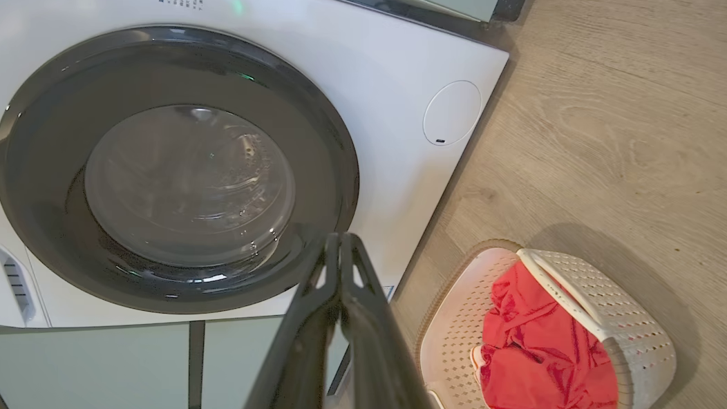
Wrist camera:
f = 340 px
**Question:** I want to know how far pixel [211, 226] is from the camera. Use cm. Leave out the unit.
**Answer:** 57.7

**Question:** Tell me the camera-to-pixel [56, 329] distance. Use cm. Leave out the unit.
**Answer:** 57.6

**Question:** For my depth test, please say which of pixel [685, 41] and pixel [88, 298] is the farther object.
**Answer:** pixel [88, 298]

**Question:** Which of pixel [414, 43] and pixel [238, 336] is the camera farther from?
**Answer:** pixel [238, 336]

